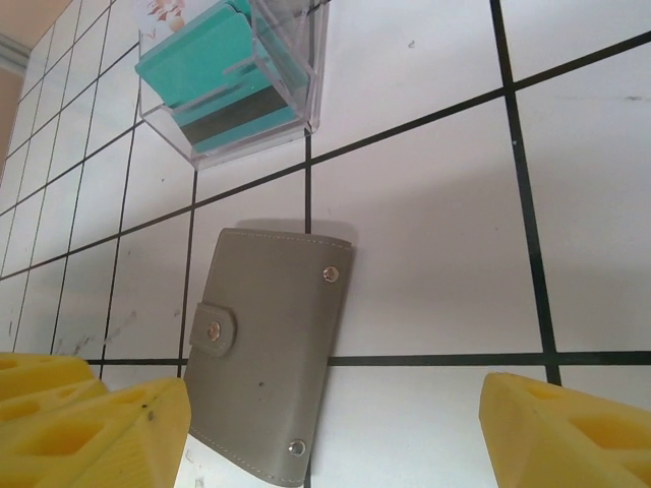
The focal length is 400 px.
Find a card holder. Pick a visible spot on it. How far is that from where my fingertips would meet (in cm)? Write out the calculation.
Where the fingertips would meet: pixel (334, 396), depth: about 9.3 cm
Card holder: pixel (270, 336), depth: about 18.0 cm
Ahead = object depth - fingertip depth = 18.0 - 9.3 = 8.7 cm
Right of the fingertips: about -2.7 cm
Down from the fingertips: about 0.5 cm
Distance = sqrt(ahead^2 + right^2 + down^2) = sqrt(8.7^2 + (-2.7)^2 + 0.5^2) = 9.1 cm
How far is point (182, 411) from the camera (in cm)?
9.1
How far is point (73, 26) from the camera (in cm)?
53.9
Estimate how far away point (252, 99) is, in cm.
21.1
